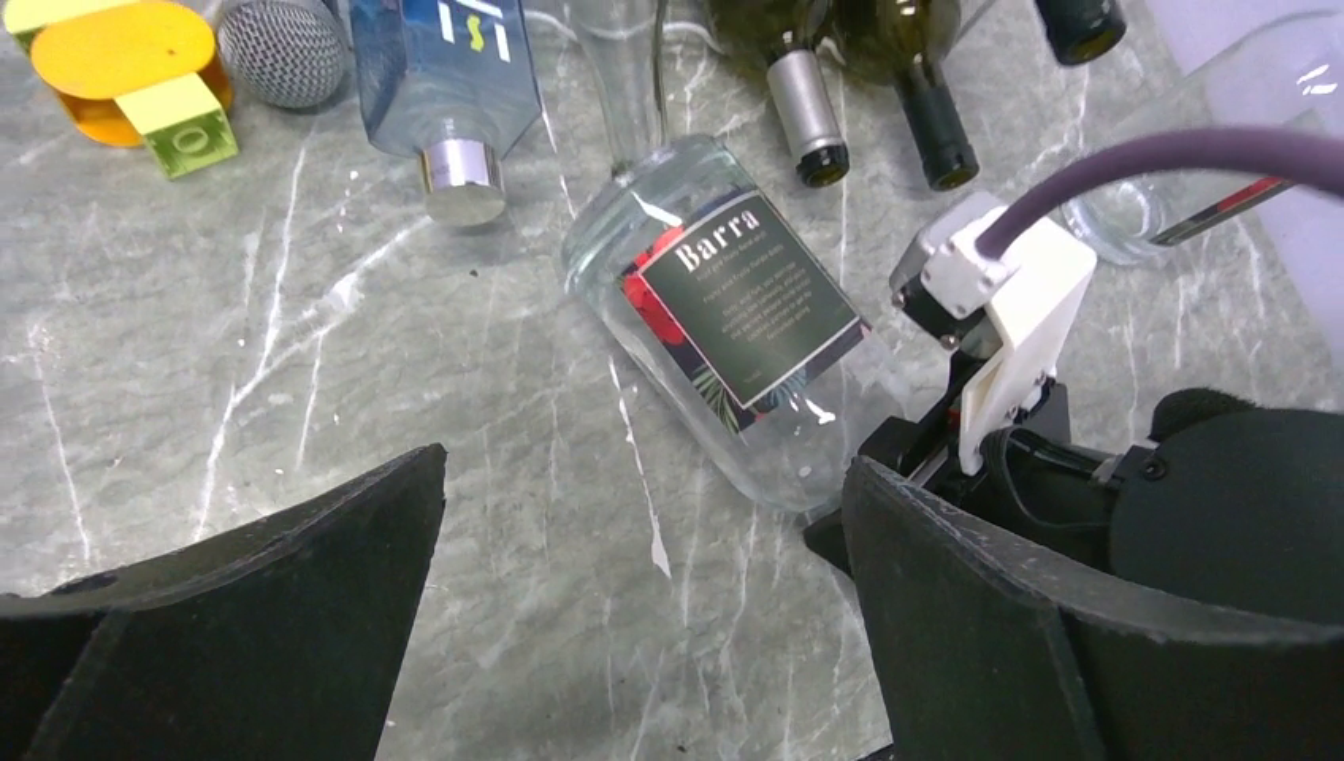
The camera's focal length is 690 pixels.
The side of the image the blue bottle @ (450, 102) must move toward to reach the dark green wine bottle @ (893, 32) is the right.
The answer for where the dark green wine bottle @ (893, 32) is vertically in the image relative to the silver cap @ (460, 162) is up.
For the dark green wine bottle @ (893, 32) to get to the silver cap @ (460, 162), it must be dragged across the image to the left.
Pushing the blue bottle @ (450, 102) to the dark green wine bottle @ (893, 32) moves it, in depth from the camera, farther
